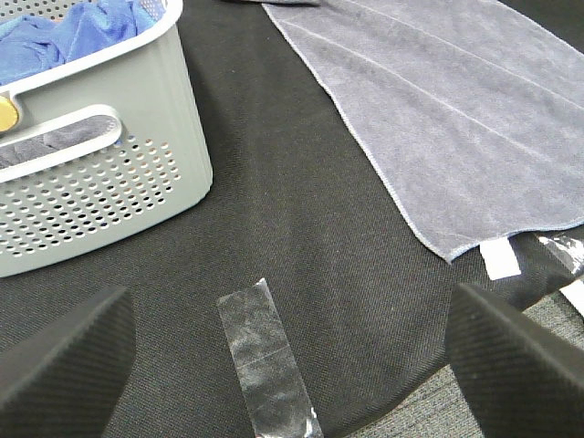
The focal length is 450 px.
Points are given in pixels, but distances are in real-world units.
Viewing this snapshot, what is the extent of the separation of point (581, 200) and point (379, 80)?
0.242 m

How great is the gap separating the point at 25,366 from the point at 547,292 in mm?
385

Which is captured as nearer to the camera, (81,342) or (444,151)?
(81,342)

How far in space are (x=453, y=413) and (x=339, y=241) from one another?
0.158 meters

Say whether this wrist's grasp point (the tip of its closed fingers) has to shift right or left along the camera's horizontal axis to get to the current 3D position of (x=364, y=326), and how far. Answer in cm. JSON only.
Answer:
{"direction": "right", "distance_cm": 5.9}

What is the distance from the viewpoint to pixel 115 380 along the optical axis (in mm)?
108

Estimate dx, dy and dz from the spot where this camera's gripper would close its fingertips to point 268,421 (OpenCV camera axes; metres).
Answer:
(-0.015, 0.126, 0.201)

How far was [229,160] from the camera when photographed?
0.471 metres

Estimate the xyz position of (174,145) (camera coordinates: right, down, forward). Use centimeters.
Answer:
(-9.4, -4.3, 36.5)

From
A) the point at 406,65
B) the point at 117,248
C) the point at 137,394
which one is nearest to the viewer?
the point at 137,394

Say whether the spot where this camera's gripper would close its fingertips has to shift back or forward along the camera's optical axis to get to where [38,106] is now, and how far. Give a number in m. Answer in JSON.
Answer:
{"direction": "forward", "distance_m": 0.159}

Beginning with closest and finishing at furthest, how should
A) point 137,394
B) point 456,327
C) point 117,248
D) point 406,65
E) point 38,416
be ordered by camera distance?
1. point 38,416
2. point 456,327
3. point 137,394
4. point 117,248
5. point 406,65

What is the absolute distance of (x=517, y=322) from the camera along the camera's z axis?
0.096 meters

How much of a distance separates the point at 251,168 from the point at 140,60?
18.7 centimetres

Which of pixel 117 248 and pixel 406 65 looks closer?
pixel 117 248

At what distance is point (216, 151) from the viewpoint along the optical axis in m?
0.481

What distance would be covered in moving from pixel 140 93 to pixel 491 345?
278 millimetres

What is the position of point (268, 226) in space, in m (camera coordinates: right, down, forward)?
(-0.020, 0.026, 0.419)

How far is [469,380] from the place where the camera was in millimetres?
109

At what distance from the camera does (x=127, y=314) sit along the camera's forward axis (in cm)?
11.5

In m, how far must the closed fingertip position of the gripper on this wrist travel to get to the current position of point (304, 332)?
0.248

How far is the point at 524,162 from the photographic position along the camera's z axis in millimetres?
445

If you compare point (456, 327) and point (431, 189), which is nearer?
point (456, 327)

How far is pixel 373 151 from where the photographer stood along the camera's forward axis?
0.465m

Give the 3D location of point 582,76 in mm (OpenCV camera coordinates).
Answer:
(331, -139, 515)

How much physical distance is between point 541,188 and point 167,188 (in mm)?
345

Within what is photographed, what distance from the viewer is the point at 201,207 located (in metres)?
0.437
